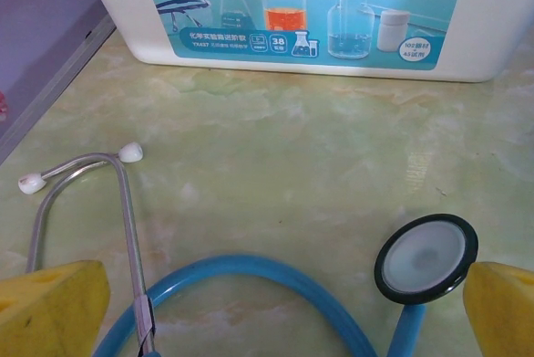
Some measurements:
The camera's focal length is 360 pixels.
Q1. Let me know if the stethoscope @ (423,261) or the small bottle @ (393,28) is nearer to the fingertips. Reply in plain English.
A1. Nearer: the stethoscope

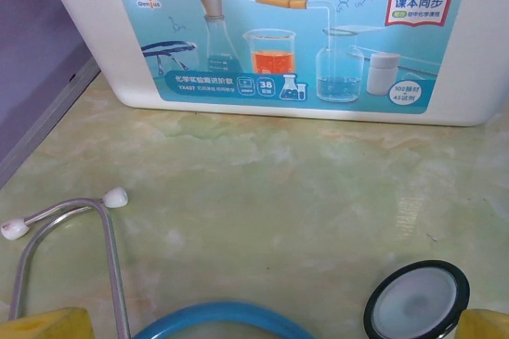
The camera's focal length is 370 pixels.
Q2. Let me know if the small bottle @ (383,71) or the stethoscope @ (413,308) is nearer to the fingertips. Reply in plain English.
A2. Nearer: the stethoscope

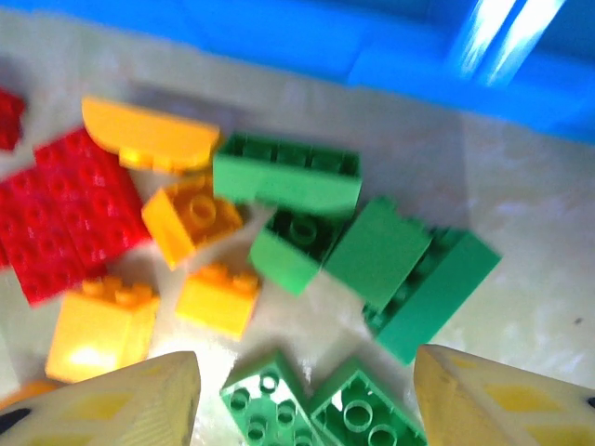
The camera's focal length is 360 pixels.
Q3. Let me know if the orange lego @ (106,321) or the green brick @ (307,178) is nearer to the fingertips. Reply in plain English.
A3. Nearer: the green brick

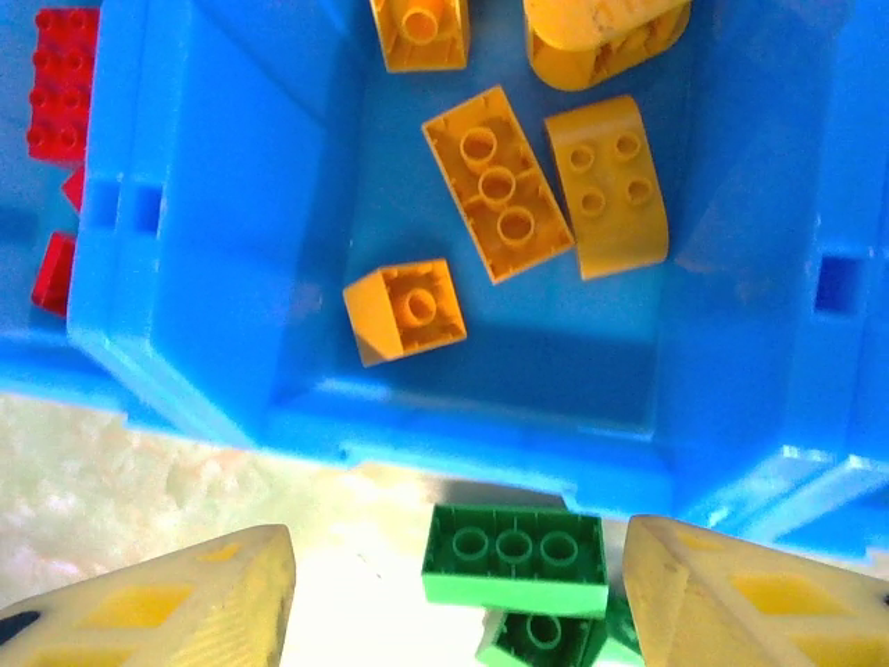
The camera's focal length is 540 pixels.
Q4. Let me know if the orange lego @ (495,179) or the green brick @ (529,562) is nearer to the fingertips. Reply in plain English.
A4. Nearer: the green brick

